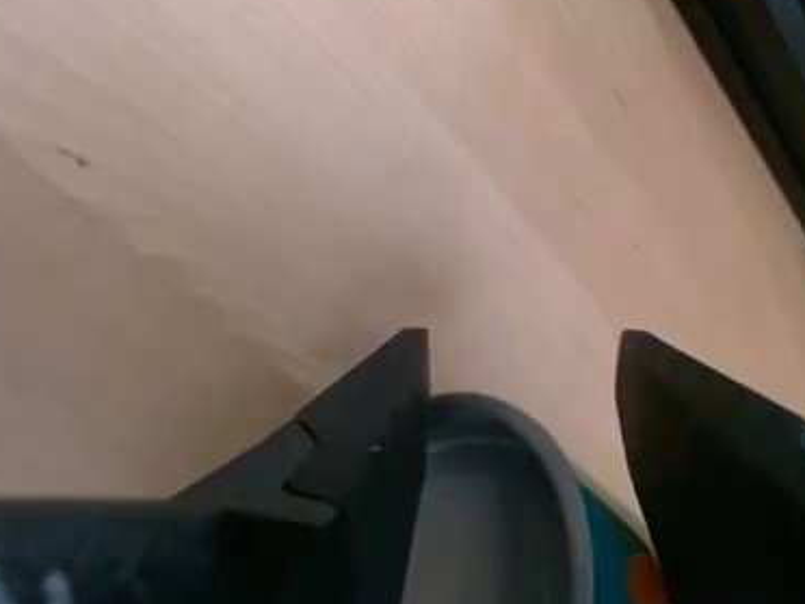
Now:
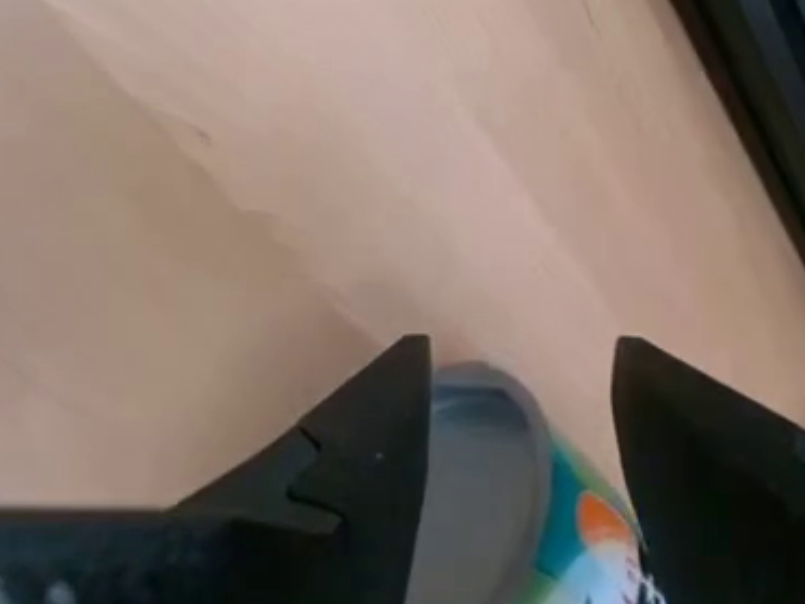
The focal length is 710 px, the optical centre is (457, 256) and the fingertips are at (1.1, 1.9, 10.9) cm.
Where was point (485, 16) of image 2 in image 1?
out of view
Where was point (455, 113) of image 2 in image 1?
[405, 102]
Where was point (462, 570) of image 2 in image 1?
out of view
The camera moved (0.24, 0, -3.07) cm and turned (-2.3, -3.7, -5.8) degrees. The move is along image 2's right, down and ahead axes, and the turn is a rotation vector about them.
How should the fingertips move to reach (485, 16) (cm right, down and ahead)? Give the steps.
Match in image 1: out of view, so can't triangulate
Estimated depth: about 14.0 cm
Right of the camera = (x - centre x) * depth / focal length = (485 - 457) * 14.0 / 710 = 0.6 cm
Down from the camera = (y - centre y) * depth / focal length = (16 - 256) * 14.0 / 710 = -4.7 cm
From the fingertips = (right, down, depth) - fingertips = (0.6, -4.7, 14.0) - (1.1, 1.9, 10.9) = (-0.5, -6.6, 3.1) cm
Is that point where the fingertips would close? no
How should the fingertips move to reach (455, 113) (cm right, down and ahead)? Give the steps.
Match in image 1: (405, 102)
Lens distortion: small
With the camera's turn undone = (405, 102) rotated by (2.3, 3.7, 5.8) degrees = (468, 70)
Parallax in y = 70 - 113 = -43 px
Pixels from centre = 70 - 256 = -186 px
Depth = (focal length * move down - pixels from centre * move ahead) / parallax = (710 * 0 - (-186) * (-3.07)) / (-43) = (0 - 571.02) / (-43) = -571.02 / (-43) = 13.3 cm
Right of the camera = (x - centre x) * depth / focal length = (455 - 457) * 13.3 / 710 = 0.0 cm
Down from the camera = (y - centre y) * depth / focal length = (113 - 256) * 13.3 / 710 = -2.7 cm
From the fingertips = (right, down, depth) - fingertips = (0.0, -2.7, 13.3) - (1.1, 1.9, 10.9) = (-1.1, -4.6, 2.4) cm
Is that point where the fingertips would close? no
